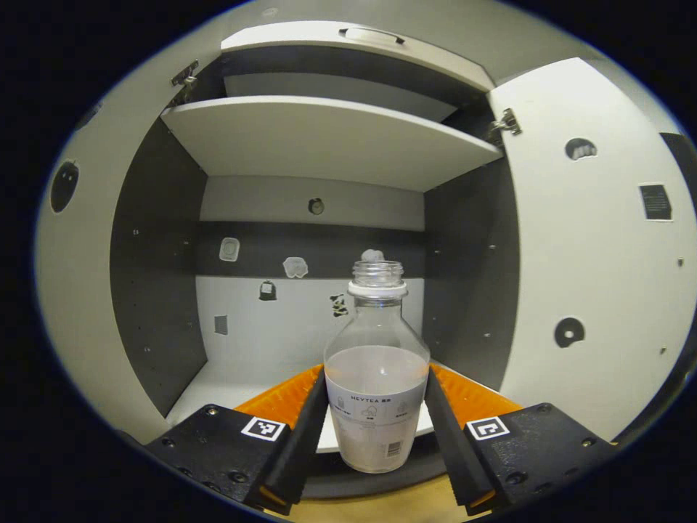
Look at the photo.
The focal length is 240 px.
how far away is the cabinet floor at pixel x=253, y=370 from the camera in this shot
That's 39.3 cm.
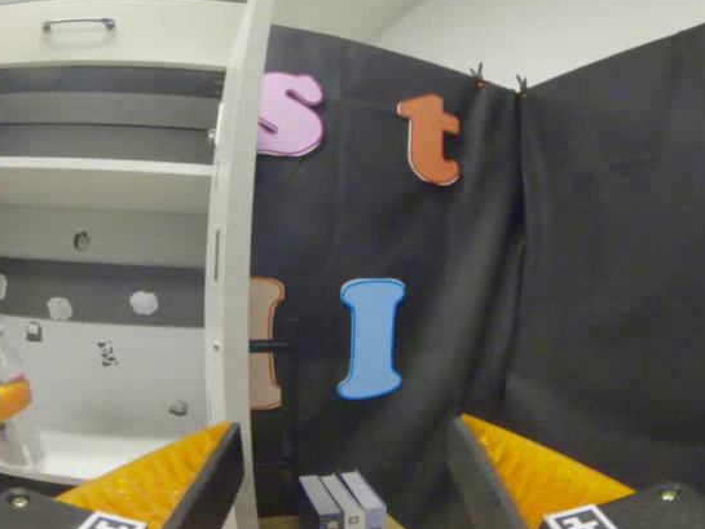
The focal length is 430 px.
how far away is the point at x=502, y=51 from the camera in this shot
That's 110.5 cm.
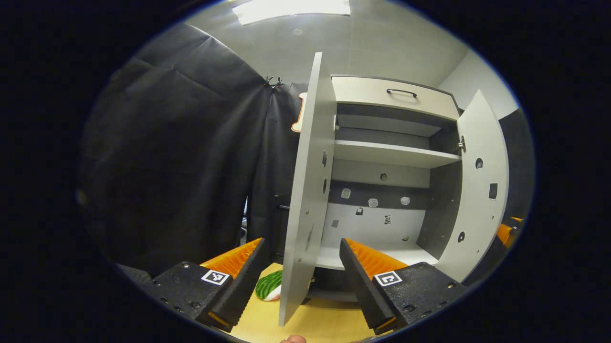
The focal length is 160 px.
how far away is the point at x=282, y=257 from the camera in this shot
That's 75.7 cm.
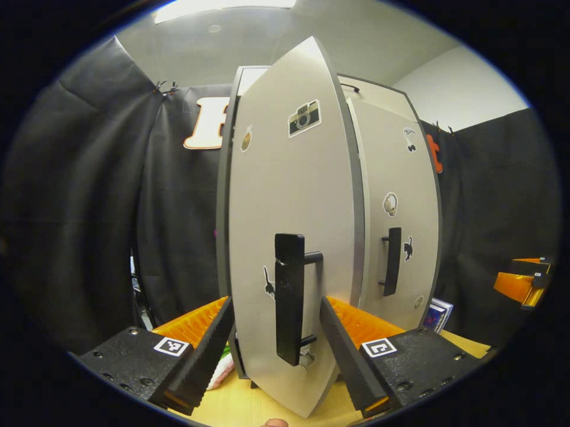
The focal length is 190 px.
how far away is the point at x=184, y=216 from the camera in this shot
That's 58.9 cm.
